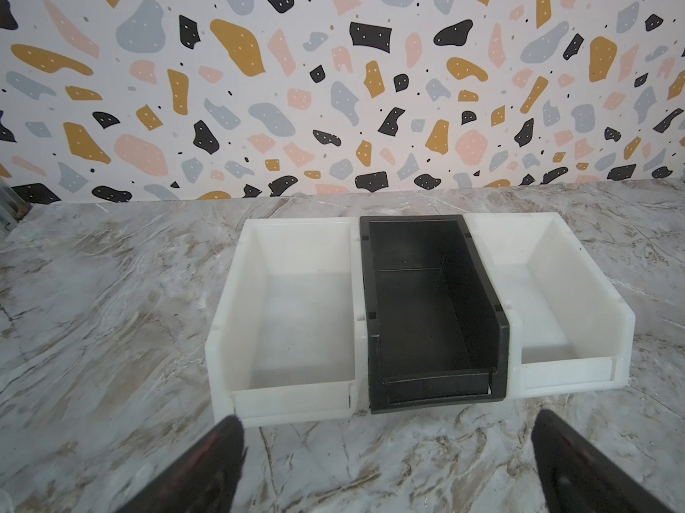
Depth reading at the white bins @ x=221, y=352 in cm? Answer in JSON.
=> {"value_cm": 22.4}
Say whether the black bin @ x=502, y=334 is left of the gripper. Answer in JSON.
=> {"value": false}
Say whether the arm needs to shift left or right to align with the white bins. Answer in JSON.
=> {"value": "left"}
